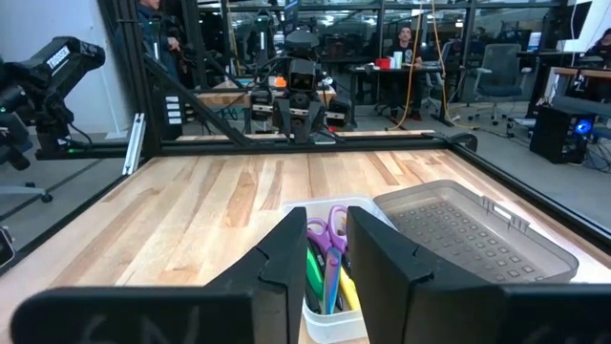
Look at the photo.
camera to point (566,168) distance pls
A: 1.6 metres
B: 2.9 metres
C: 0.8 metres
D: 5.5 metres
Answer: B
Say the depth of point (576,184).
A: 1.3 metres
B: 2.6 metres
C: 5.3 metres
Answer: B
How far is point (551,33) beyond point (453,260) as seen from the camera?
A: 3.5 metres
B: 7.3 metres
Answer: A
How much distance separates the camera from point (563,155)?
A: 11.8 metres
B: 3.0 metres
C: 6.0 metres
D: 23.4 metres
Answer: B
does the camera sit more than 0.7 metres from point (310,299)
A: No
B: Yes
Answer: A
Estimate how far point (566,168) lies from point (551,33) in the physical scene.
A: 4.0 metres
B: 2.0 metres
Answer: B
